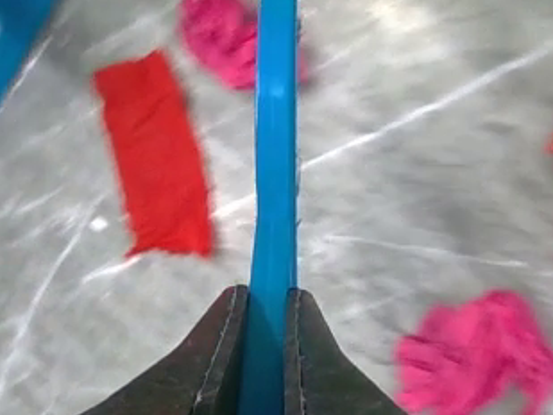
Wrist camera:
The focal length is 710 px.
Q: Which would the camera see as farther away: the blue brush at (274, 151) or the red strip at (154, 151)? Tell me briefly.
A: The red strip is the more distant one.
Q: Which would the camera see as farther away: the table at (441, 79) or the point at (33, 194)? Tell me briefly.
A: The point at (33, 194) is the more distant one.
Q: Which would the camera see as farther away: the point at (58, 378) or the point at (530, 269)? Tell me briefly.
A: The point at (58, 378) is the more distant one.
Q: Which would the camera see as farther away: the point at (421, 405) or the point at (6, 269)? Tell me briefly.
A: The point at (6, 269) is the more distant one.
Q: How far off is the point at (306, 81) from whoever took this picture? Roughly is fine. Tell me briefly.
A: The point at (306, 81) sits about 34 centimeters away.
Q: Estimate the camera's range to the point at (321, 201). Roughly is fine. Tell me briefly.
A: Approximately 34 centimeters.
